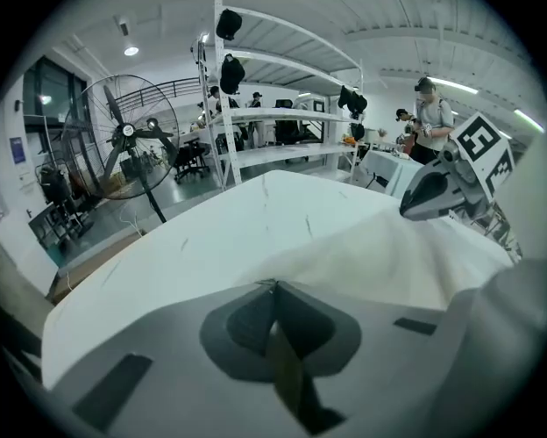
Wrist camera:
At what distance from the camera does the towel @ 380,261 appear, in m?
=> Around 0.123 m.
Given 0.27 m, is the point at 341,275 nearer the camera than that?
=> Yes.
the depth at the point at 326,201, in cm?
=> Around 23.3 cm.
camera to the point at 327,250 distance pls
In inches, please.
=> Around 5.7 in.
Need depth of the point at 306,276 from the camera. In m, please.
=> Around 0.122 m.
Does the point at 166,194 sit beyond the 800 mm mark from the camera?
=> Yes.
